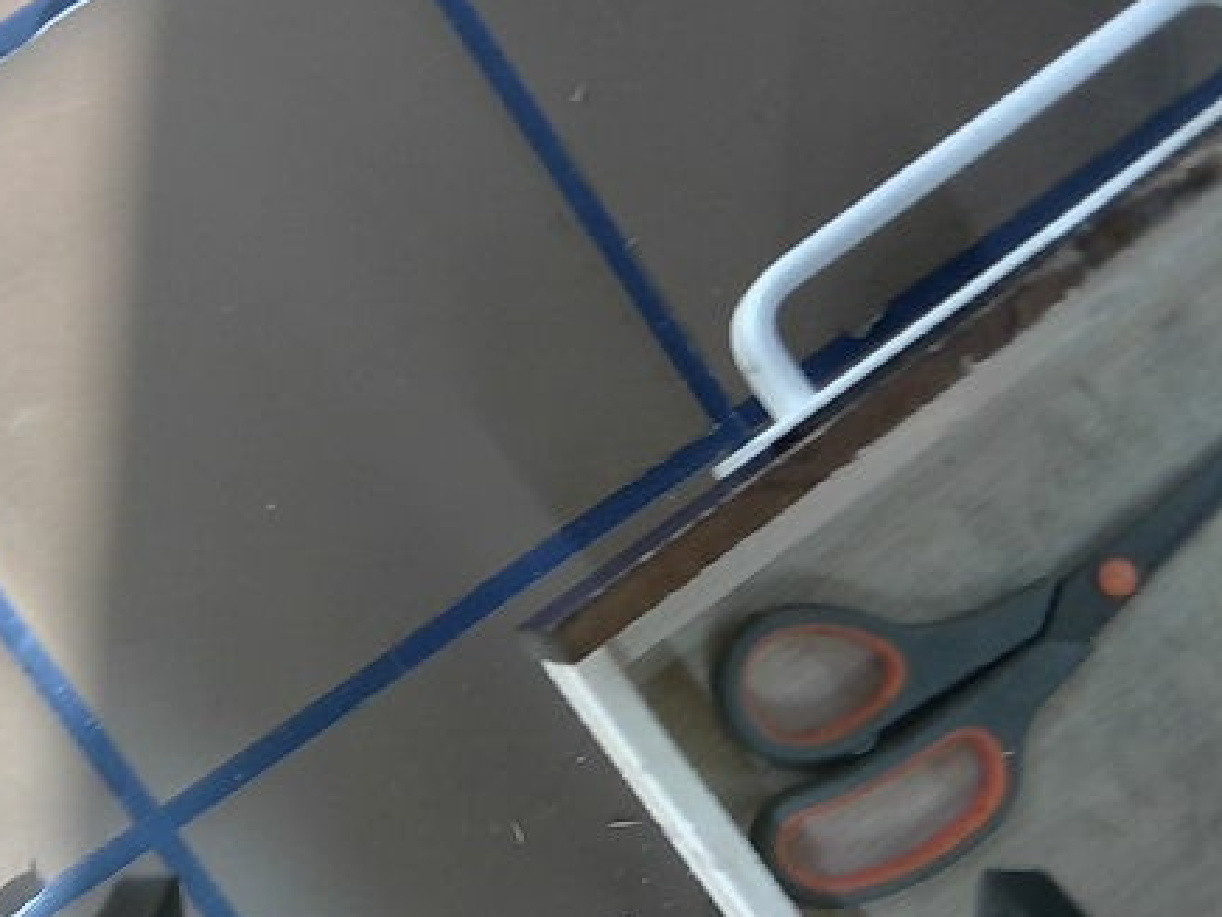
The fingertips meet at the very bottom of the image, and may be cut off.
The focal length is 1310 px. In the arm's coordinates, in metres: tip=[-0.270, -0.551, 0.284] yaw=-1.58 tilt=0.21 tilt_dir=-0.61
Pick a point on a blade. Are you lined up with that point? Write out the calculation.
Blade: pixel (1119, 565)
Where the gripper would land: (438, 659)
Gap right in the picture ~ 0.169 m
Gap up in the picture ~ 0.033 m
Picture right, in the arm's axes = (cos(yaw), sin(yaw)) = (cos(-1.58), sin(-1.58)) = (-0.009, -1.000)
Picture up, in the arm's axes = (-sin(yaw), cos(yaw)) = (1.000, -0.009)
Move = gap right * picture right + gap up * picture up = 0.169 * (-0.009, -1.000) + 0.033 * (1.000, -0.009) = (0.031, -0.169) m
New position = tip + move = (-0.270, -0.551) + (0.031, -0.169) = (-0.239, -0.720) m
Length of the move = sqrt(0.031**2 + (-0.169)**2) = 0.172 m
Lined up (within 0.02 m)? 0.172 >= 0.02, so no
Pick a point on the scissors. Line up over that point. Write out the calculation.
Scissors: pixel (931, 705)
Where the gripper would land: (438, 659)
Gap right in the picture ~ 0.118 m
Gap up in the picture ~ -0.003 m
Picture right, in the arm's axes = (cos(yaw), sin(yaw)) = (cos(-1.58), sin(-1.58)) = (-0.009, -1.000)
Picture up, in the arm's axes = (-sin(yaw), cos(yaw)) = (1.000, -0.009)
Move = gap right * picture right + gap up * picture up = 0.118 * (-0.009, -1.000) + (-0.003) * (1.000, -0.009) = (-0.004, -0.118) m
New position = tip + move = (-0.270, -0.551) + (-0.004, -0.118) = (-0.274, -0.669) m
Length of the move = sqrt((-0.004)**2 + (-0.118)**2) = 0.118 m
Already lined up (within 0.02 m)? 0.118 >= 0.02, so no
